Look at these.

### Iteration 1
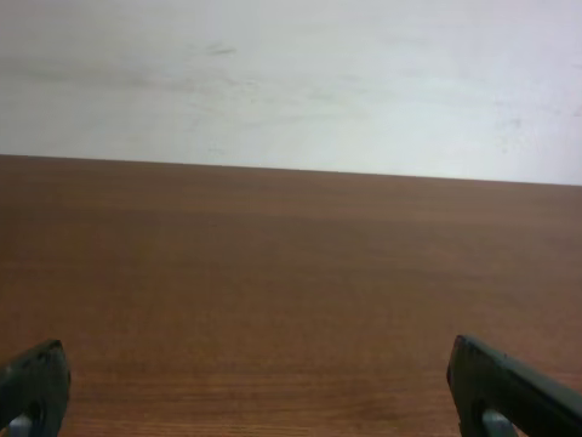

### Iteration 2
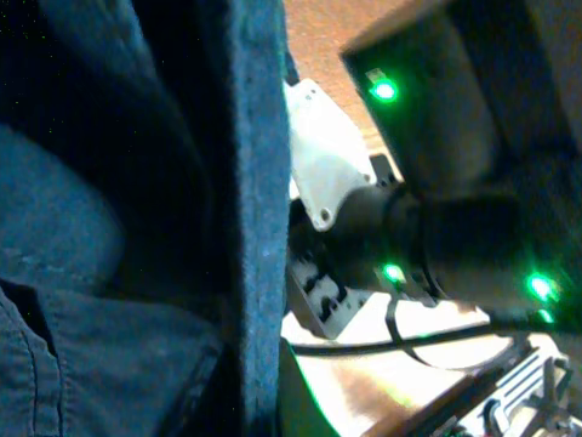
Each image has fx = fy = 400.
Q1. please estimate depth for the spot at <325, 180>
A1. approximately 20.4 centimeters

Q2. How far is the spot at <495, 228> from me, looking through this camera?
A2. approximately 13.8 centimeters

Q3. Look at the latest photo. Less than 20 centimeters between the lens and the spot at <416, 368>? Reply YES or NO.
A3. NO

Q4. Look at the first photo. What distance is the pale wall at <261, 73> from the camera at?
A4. approximately 55.8 centimeters

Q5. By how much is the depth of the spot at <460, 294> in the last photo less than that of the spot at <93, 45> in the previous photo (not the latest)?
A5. 35.7 centimeters

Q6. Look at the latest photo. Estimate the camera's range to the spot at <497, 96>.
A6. approximately 11.0 centimeters

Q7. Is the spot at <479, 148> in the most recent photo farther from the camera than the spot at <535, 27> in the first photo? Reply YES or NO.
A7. NO

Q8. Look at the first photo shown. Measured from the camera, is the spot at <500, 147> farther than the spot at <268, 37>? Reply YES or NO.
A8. YES

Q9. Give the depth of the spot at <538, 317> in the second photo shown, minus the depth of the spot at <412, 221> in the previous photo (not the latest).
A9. -39.3 centimeters

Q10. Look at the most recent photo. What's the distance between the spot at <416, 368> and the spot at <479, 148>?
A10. approximately 38.0 centimeters

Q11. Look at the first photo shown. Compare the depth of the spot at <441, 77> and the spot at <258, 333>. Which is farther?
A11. the spot at <441, 77>

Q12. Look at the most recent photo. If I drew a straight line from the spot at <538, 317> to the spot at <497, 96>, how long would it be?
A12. approximately 7.1 centimeters

